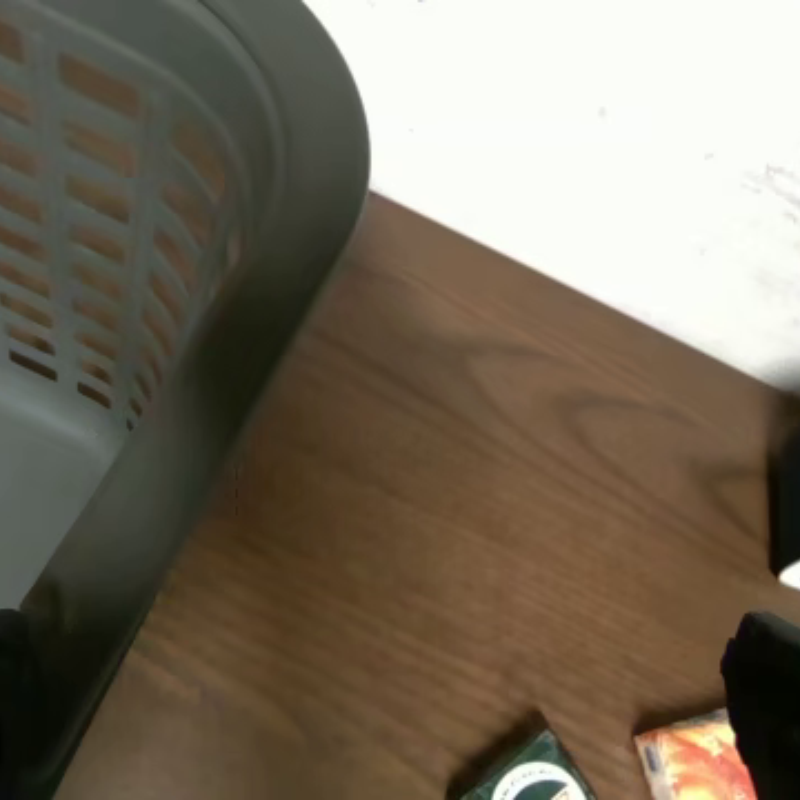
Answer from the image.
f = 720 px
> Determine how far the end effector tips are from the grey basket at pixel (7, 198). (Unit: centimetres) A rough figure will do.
Right now, the grey basket at pixel (7, 198) is 23 centimetres from the gripper tips.
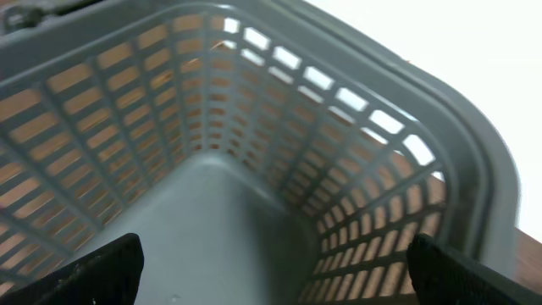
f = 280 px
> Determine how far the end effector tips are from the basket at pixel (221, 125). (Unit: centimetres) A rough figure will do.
Right now, the basket at pixel (221, 125) is 29 centimetres from the gripper tips.
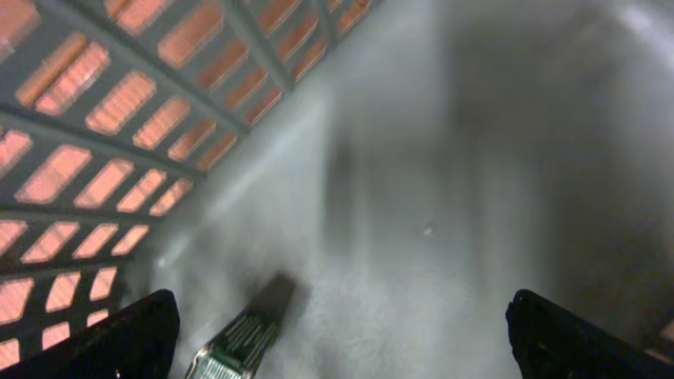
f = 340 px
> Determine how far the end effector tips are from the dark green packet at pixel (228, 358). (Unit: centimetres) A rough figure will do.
Right now, the dark green packet at pixel (228, 358) is 8 centimetres from the gripper tips.
